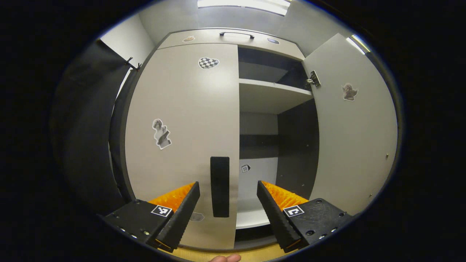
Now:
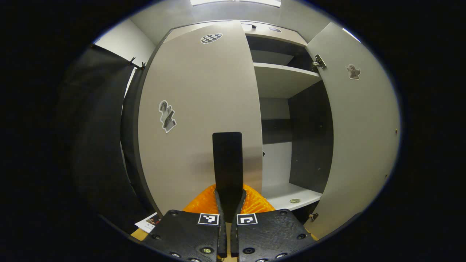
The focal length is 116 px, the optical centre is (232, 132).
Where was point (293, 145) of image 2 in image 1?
[279, 160]
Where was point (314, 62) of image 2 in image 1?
[308, 79]
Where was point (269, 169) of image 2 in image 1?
[254, 183]
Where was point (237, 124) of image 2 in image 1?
[219, 146]
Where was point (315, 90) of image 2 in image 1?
[306, 107]
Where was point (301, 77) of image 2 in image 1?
[292, 95]
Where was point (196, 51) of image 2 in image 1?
[187, 63]
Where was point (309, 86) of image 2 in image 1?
[300, 104]
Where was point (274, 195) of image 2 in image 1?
[257, 208]
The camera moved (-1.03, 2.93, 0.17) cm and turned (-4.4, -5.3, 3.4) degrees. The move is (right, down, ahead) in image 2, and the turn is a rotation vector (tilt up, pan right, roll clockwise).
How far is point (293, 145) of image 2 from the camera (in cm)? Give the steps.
Match in image 1: (279, 160)
Lens distortion: too large to triangulate
Estimated depth ~ 49.3 cm
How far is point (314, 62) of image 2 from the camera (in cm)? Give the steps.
Match in image 1: (308, 79)
Lens distortion: too large to triangulate
Estimated depth ~ 22.5 cm
